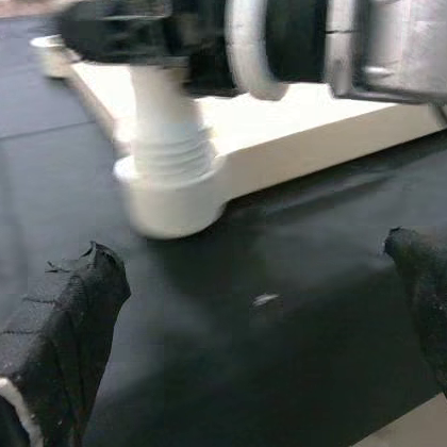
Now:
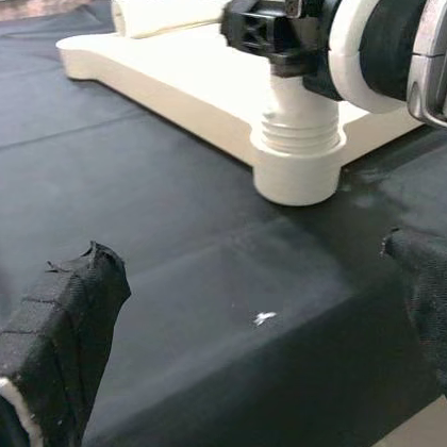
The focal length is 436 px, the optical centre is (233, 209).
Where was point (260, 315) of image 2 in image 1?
[258, 298]
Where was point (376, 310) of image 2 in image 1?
[371, 302]
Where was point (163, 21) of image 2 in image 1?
hidden
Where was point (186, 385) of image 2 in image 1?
[186, 360]
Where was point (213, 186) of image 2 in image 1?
hidden
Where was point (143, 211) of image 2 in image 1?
hidden
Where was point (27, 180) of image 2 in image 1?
[48, 166]
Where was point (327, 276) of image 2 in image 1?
[326, 267]
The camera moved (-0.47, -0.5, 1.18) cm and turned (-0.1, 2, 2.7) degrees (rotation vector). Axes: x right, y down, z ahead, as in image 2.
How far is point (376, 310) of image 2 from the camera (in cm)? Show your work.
In image 1: (371, 302)
Lens distortion: small
Corrected for the turn = (371, 302) rotated by (0.1, -2, -2.7) degrees = (359, 294)
Disparity in x = 359 − 376 = -17 px
Pixels from centre = 359 − 233 = 126 px
Depth = (focal length × move right − pixels from centre × move ahead) ÷ disparity = (436 × (-0.47) − 126 × 1.18) ÷ (-17) = (-204.92 − 148.68) ÷ (-17) = -353.6 ÷ (-17) = 20.8 cm
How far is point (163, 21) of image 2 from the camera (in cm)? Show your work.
In image 1: hidden, so can't triangulate
Depth by eye ≈ 49.7 cm
